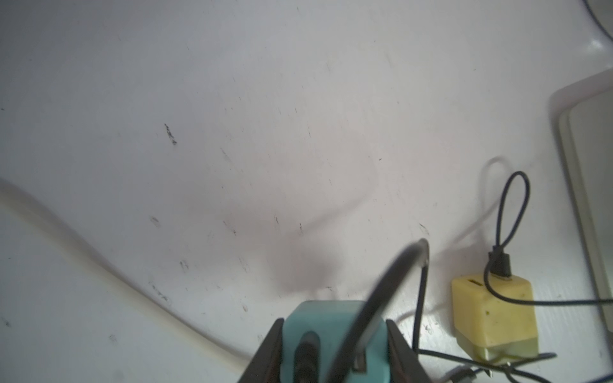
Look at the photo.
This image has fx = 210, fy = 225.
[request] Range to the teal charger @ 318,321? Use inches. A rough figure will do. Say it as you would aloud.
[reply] four inches
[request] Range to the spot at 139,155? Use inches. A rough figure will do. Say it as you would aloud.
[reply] six inches
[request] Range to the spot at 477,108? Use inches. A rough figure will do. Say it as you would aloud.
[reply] six inches
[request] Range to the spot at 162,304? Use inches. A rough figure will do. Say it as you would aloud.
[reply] six inches
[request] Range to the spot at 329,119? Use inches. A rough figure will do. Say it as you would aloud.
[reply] six inches
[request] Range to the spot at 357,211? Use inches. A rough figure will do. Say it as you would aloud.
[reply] six inches
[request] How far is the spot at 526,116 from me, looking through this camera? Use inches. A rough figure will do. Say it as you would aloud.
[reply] six inches
